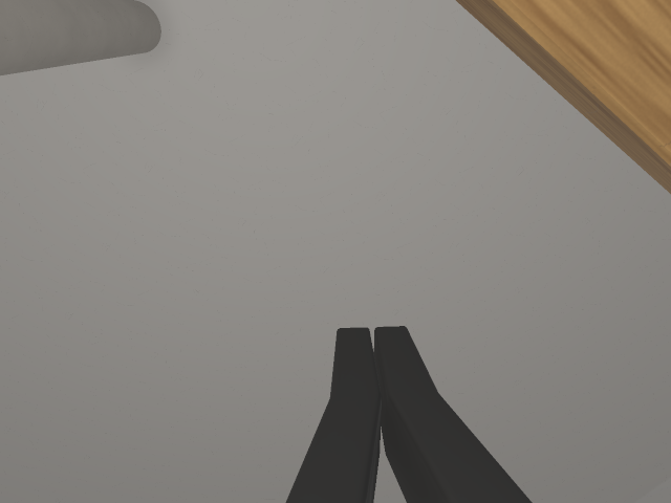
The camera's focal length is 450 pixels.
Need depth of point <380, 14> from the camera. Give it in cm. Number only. 86.9
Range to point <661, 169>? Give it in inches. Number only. 5.7
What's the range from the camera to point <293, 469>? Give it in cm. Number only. 142.8
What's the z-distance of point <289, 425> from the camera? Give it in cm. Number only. 134.1
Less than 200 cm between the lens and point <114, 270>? yes
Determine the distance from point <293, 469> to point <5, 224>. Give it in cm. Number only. 105.4
